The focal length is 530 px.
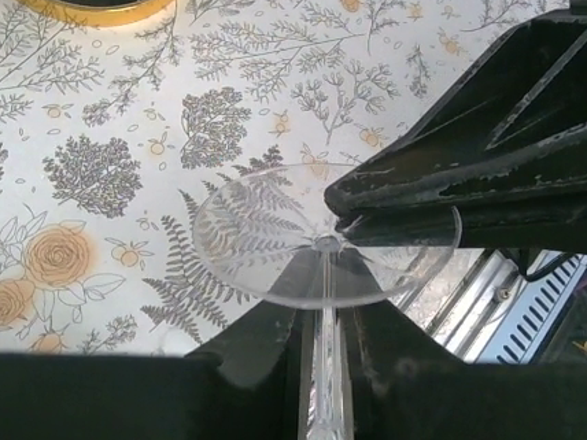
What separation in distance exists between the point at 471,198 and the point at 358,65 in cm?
36.7

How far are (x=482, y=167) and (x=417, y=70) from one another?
39.0cm

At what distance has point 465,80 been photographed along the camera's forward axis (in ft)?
0.461

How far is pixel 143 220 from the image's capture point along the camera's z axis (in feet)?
1.235

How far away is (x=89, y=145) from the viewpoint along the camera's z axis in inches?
14.87

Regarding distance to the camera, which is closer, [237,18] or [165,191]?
[165,191]

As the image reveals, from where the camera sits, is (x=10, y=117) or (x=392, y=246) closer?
(x=392, y=246)

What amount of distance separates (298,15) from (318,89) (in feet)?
0.231

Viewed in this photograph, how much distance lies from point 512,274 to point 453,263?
5.8 cm

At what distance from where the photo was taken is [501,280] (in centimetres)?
44.7

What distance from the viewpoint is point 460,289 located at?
43.4 centimetres

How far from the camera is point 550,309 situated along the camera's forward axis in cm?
45.4

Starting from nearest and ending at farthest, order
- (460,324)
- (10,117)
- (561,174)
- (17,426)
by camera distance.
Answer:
(17,426)
(561,174)
(10,117)
(460,324)

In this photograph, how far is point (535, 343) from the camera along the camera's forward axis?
0.442 metres

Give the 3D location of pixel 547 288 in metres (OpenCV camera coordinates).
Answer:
(0.226, 0.061, 0.459)

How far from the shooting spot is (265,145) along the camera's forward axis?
0.416m

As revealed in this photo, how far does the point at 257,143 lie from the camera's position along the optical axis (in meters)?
0.414

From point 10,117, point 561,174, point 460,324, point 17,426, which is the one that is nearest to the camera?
point 17,426

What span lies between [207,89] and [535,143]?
13.22 inches

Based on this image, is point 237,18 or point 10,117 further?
point 237,18

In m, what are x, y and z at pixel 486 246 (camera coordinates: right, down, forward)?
(0.045, 0.006, 0.122)

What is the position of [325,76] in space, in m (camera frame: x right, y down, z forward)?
(0.028, -0.122, 0.446)

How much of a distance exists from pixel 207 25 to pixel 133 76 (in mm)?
75
